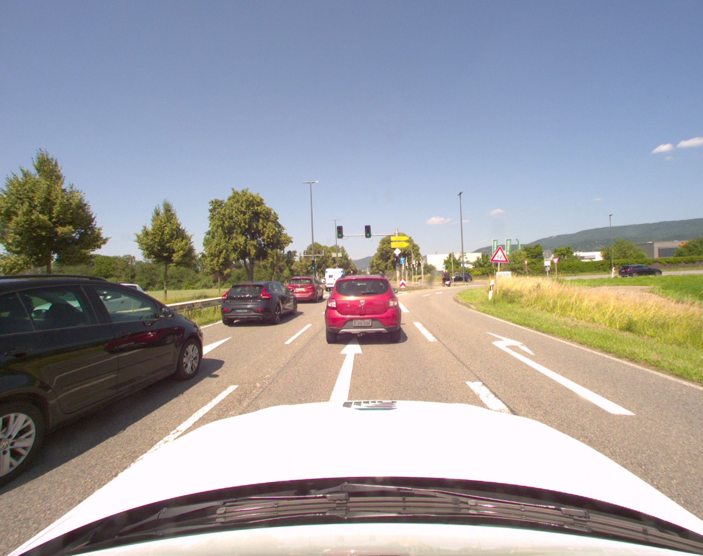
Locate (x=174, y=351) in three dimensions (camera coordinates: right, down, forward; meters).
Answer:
(-2.49, 1.02, 4.82)

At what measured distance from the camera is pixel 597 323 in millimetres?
9219

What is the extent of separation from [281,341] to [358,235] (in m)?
30.3

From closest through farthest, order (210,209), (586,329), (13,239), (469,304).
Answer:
(586,329) < (469,304) < (13,239) < (210,209)

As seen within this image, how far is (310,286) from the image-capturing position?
61.8ft

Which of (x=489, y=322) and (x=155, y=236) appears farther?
(x=155, y=236)

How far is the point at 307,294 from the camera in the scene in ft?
61.3

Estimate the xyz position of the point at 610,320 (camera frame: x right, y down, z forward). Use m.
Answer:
(7.27, 1.18, 9.02)

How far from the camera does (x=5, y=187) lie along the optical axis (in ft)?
70.0

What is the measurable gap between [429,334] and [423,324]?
1642 millimetres

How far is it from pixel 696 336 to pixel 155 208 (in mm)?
39343

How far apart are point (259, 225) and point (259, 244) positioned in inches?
320

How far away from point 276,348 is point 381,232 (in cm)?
3130

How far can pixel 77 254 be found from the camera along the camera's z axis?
23045 mm

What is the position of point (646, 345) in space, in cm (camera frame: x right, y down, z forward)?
(585, 131, 635)

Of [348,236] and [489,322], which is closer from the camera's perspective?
[489,322]

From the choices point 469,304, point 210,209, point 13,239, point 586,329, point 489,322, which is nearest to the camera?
point 586,329

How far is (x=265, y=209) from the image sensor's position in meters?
55.2

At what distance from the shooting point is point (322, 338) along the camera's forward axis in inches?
325

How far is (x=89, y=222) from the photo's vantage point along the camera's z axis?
2425 centimetres

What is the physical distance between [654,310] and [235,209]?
53.2 meters

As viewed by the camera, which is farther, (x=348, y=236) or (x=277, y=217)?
(x=277, y=217)

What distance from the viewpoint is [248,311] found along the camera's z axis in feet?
33.9
